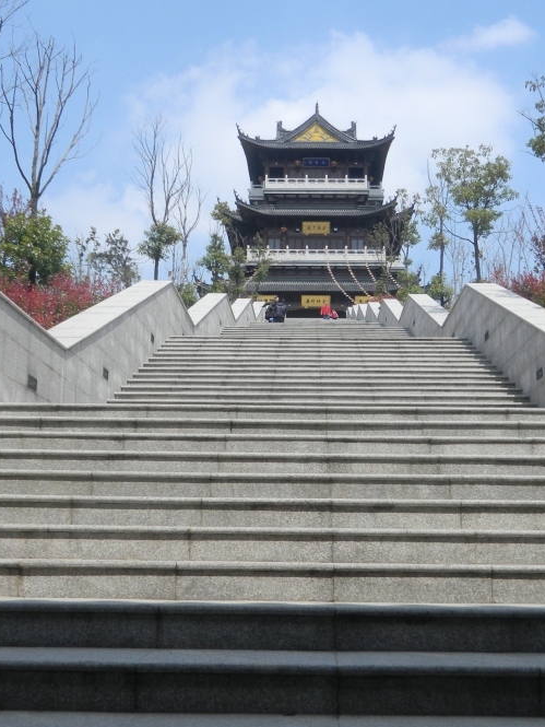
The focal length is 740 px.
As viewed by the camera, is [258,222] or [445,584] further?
[258,222]

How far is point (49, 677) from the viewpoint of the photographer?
9.83 ft

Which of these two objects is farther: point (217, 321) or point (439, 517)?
point (217, 321)

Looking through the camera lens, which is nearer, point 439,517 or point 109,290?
point 439,517

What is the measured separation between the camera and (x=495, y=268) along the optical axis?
96.7ft

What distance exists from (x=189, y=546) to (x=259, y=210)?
138 feet

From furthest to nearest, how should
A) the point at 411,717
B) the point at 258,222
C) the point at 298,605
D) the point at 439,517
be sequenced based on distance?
1. the point at 258,222
2. the point at 439,517
3. the point at 298,605
4. the point at 411,717

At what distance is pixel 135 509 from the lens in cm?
433

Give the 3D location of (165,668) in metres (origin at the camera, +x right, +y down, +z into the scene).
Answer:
(-0.42, 1.20, 2.94)

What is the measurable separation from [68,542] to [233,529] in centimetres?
89

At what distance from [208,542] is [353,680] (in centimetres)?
126

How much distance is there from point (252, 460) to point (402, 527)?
1.24 m

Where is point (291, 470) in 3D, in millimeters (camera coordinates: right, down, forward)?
(128, 719, 4973)

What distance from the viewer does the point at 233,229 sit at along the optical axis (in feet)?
138

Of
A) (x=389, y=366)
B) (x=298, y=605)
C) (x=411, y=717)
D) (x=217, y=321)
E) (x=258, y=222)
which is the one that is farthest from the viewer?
(x=258, y=222)

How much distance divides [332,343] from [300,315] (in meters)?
33.9

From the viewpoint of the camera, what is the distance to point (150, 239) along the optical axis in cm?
2661

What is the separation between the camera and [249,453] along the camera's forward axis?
5.15 meters

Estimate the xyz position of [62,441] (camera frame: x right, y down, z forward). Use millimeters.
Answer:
(-1537, 568, 5507)

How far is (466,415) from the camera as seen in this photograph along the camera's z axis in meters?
6.22

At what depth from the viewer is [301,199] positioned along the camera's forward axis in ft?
154

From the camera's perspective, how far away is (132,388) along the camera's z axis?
838cm

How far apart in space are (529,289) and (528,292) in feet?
0.45
